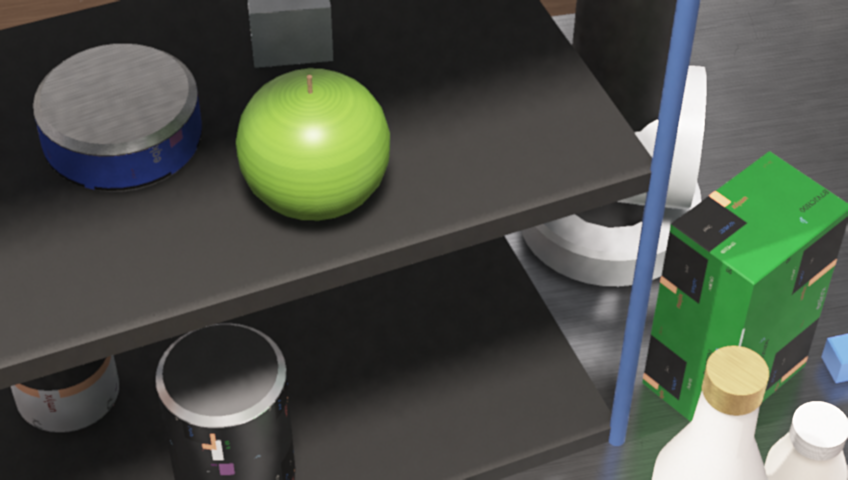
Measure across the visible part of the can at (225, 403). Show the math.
Actual span ≈ 7.2 cm
Edges: (161, 410), (288, 398)
Span in the image = √((288 - 161)² + (410 - 398)²) = 128 px
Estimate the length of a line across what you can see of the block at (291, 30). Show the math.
Actual span ≈ 4.4 cm
Edges: (251, 34), (331, 27)
Span in the image = √((331 - 251)² + (34 - 27)²) = 80 px
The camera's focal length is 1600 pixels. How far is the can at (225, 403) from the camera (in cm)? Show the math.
Depth = focal length × actual span / span in the image = 1600 × 7.2 / 128 = 90.0 cm
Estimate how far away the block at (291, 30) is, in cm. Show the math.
Depth = focal length × actual span / span in the image = 1600 × 4.4 / 80 = 88.0 cm
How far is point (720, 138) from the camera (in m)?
1.219
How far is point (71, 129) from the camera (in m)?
0.816
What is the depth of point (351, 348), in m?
1.062
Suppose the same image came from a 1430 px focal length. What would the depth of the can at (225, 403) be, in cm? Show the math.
Depth = focal length × actual span / span in the image = 1430 × 7.2 / 128 = 80.4 cm
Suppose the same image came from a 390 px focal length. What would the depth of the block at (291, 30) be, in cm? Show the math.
Depth = focal length × actual span / span in the image = 390 × 4.4 / 80 = 21.5 cm
